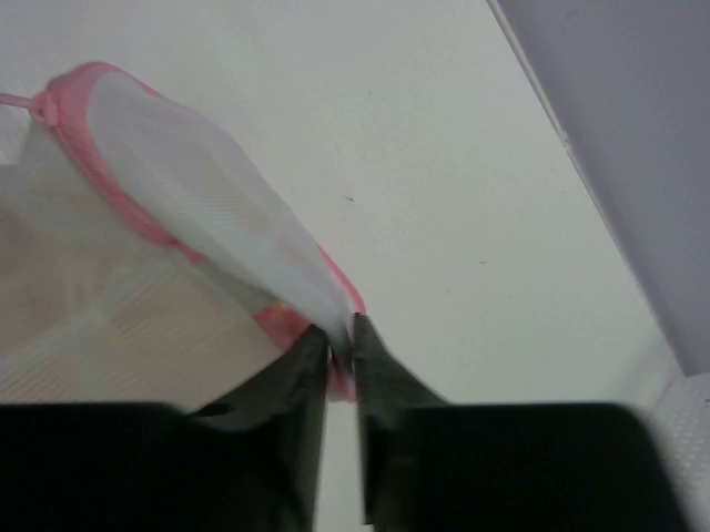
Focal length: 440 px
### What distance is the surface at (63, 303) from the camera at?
24.6cm.

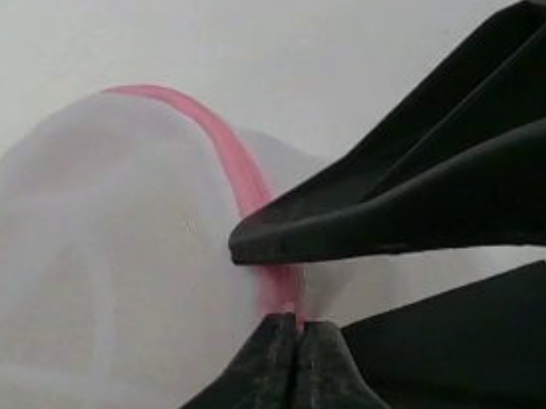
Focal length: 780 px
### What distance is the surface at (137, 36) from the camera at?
40.2cm.

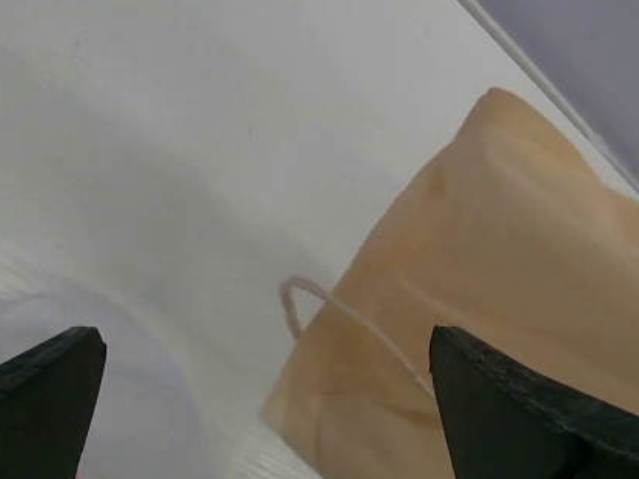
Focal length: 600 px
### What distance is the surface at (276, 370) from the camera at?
38.8cm.

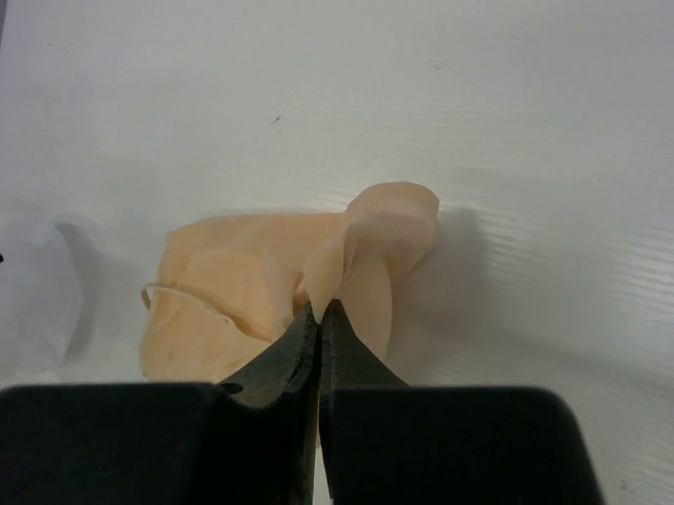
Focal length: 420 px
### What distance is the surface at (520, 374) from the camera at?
20.5cm.

